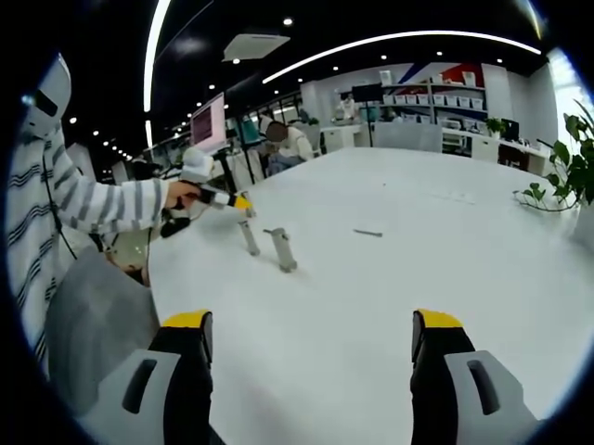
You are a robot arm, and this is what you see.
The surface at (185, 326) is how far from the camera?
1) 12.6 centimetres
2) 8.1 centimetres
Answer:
2
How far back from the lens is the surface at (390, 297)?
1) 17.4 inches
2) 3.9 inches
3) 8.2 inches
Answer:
3
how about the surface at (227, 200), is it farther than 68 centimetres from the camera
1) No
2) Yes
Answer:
1
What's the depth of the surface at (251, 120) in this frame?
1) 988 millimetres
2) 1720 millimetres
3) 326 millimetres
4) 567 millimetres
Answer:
2
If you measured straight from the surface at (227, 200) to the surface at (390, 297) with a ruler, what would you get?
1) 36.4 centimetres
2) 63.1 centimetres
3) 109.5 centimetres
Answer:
1
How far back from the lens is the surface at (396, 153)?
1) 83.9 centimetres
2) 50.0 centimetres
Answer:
1
